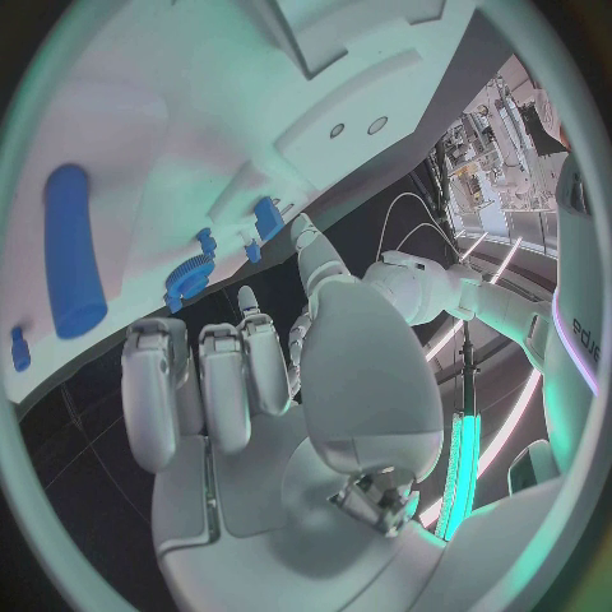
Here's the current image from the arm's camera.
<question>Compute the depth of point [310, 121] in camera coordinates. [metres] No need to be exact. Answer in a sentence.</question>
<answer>Along the camera's viewing axis, point [310, 121] is 0.08 metres out.</answer>
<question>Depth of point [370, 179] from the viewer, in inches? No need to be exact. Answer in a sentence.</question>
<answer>In this image, the depth of point [370, 179] is roughly 12 inches.</answer>
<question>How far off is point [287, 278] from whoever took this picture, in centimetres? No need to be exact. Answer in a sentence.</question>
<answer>The distance from the camera to point [287, 278] is 96 centimetres.</answer>
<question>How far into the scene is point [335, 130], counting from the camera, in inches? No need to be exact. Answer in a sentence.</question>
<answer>The estimated depth of point [335, 130] from the camera is 4 inches.</answer>
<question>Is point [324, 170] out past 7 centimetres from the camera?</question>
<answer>yep</answer>
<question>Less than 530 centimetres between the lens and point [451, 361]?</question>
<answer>yep</answer>
